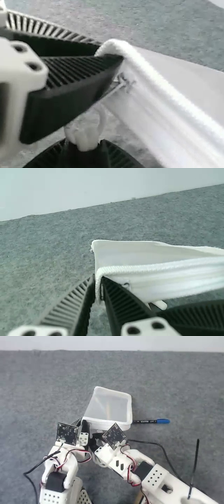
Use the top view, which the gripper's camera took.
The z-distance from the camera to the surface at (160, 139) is 5 inches.
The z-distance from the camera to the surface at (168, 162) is 5 inches.
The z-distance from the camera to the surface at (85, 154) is 5 inches.
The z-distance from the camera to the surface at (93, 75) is 4 inches.
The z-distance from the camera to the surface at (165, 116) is 5 inches.
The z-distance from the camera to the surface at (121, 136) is 9 inches.
